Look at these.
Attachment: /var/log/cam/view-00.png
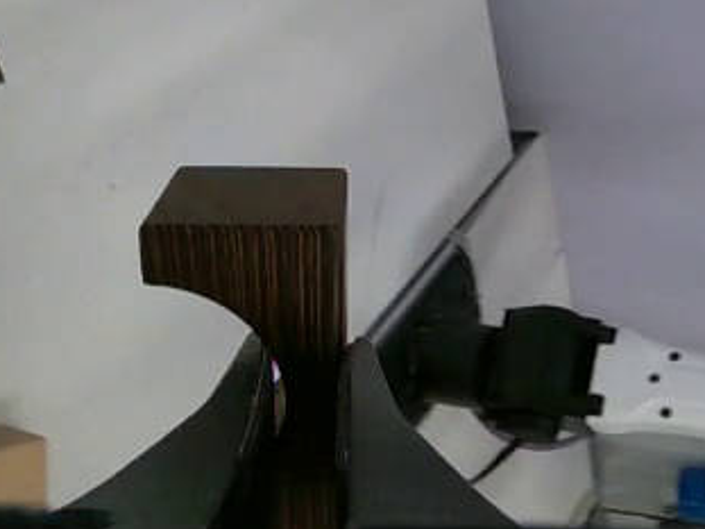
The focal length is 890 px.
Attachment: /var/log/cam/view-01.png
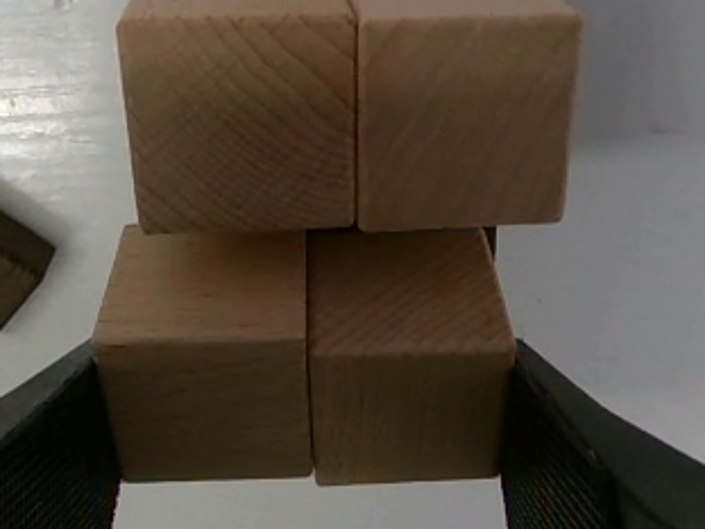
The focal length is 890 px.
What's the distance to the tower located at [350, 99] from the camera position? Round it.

11 centimetres

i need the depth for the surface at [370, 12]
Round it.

11 centimetres

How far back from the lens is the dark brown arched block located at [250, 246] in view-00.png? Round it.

12 centimetres

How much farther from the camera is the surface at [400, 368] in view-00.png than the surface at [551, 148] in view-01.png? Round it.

52 centimetres

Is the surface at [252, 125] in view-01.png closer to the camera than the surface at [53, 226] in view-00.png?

yep

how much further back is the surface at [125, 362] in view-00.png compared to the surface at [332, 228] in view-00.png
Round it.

32 centimetres

